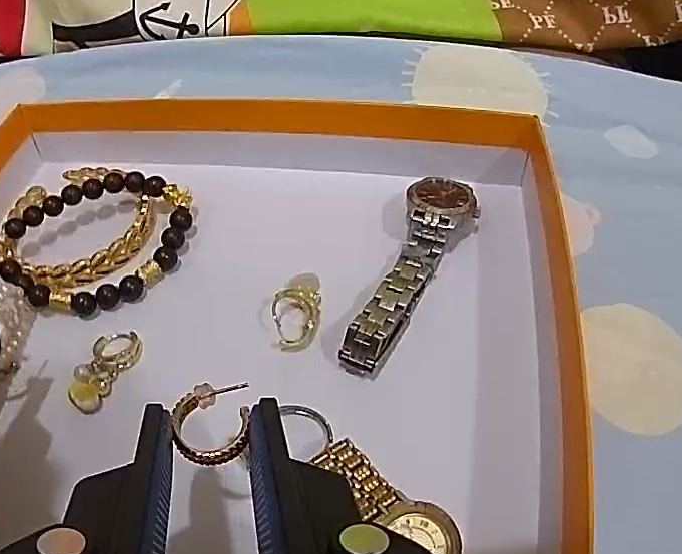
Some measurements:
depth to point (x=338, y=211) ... 8.5 inches.
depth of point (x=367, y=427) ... 6.4 inches.
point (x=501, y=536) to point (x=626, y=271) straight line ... 4.0 inches.
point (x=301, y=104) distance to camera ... 8.5 inches.
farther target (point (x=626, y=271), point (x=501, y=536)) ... Point (x=626, y=271).
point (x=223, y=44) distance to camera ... 11.6 inches.
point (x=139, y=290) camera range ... 7.6 inches.
